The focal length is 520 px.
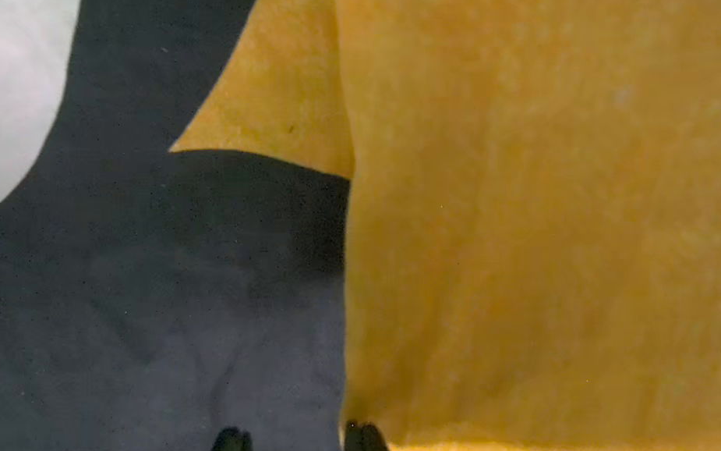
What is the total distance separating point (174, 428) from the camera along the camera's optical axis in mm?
138

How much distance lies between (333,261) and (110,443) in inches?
3.10

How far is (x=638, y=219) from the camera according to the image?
11.1cm

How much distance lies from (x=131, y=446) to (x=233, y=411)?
0.103 ft

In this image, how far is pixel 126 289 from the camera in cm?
12.8

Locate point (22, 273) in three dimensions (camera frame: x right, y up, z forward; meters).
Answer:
(-0.089, -0.012, 0.128)

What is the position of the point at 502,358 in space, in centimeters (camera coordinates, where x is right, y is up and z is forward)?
(2.8, -2.5, 11.8)

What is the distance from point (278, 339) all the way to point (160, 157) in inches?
2.00

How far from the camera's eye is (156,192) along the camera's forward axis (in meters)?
0.121

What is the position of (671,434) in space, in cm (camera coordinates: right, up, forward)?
(6.0, -3.8, 12.1)

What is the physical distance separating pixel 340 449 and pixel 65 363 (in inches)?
2.94

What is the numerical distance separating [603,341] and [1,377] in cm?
14.9

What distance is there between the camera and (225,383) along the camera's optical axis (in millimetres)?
135

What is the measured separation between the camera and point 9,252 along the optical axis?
0.415 feet

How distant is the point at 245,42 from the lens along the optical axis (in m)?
0.111

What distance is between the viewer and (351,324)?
0.118 metres

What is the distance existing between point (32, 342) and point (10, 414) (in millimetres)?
23

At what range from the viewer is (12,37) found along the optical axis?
0.112 meters
